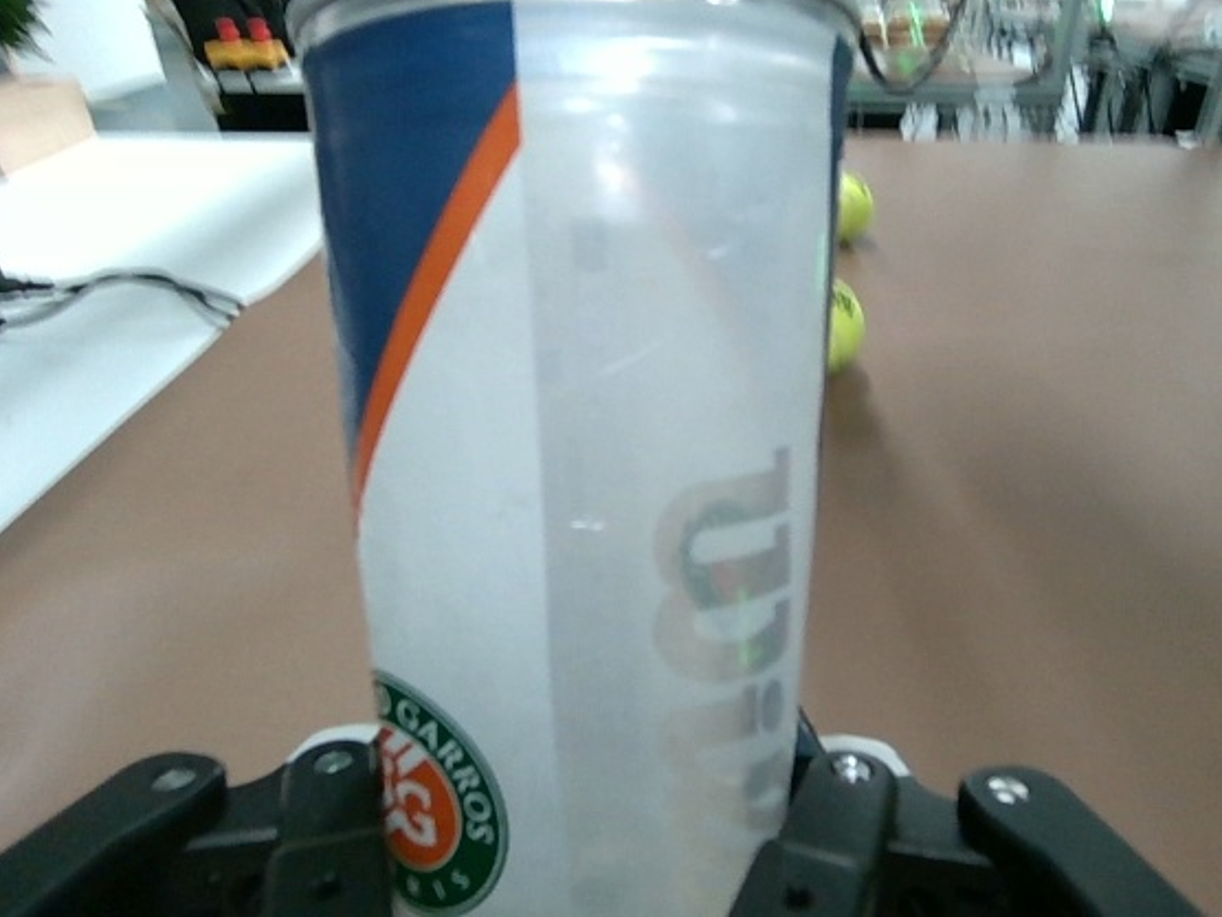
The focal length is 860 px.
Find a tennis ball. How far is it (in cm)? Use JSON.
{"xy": [858, 201], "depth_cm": 86.5}
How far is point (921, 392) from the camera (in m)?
0.595
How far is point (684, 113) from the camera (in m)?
0.082
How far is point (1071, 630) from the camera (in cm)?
39.0
